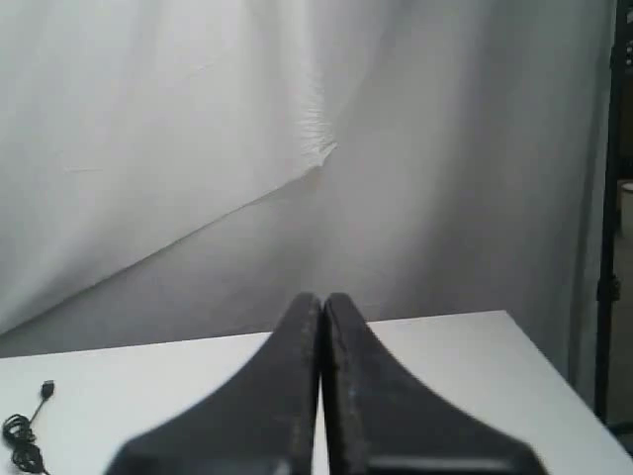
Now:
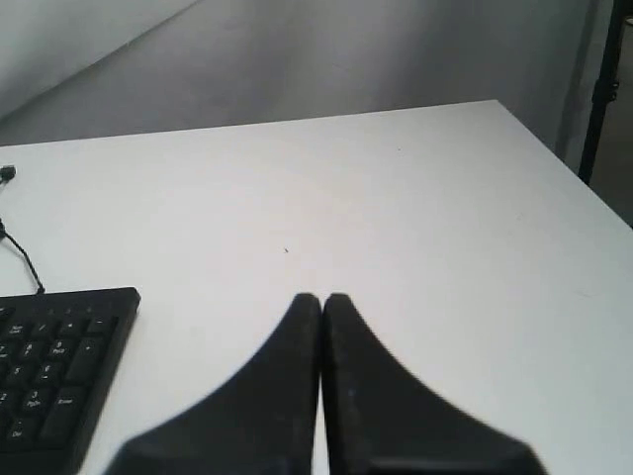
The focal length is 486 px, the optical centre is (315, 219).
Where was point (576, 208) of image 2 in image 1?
[587, 451]
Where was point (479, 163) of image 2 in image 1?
[491, 389]
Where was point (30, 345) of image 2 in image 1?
out of view
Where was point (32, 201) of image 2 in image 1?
[67, 423]
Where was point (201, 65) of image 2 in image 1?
[229, 263]
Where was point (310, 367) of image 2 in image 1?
on the gripper
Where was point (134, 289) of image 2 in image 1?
out of view
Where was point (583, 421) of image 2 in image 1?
out of view
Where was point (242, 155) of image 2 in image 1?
hidden
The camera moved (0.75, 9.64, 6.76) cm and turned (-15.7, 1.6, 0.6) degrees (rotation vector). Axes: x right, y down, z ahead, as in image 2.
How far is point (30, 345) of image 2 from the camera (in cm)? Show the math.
Match in image 1: out of view, so can't triangulate
Depth ≈ 32.9 cm
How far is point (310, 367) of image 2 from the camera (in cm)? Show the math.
Match in image 1: it moves with the camera, so can't triangulate
Depth ≈ 8.0 cm
